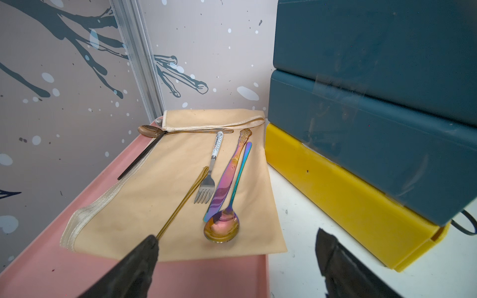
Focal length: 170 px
Taking min over x of the image's centre point and the beige cloth at pixel x=106, y=228, which would be picked, the object or the centre?
the object
Should the operator aim the camera further right or left to push the beige cloth at pixel x=106, y=228 out of the frame sooner?
right
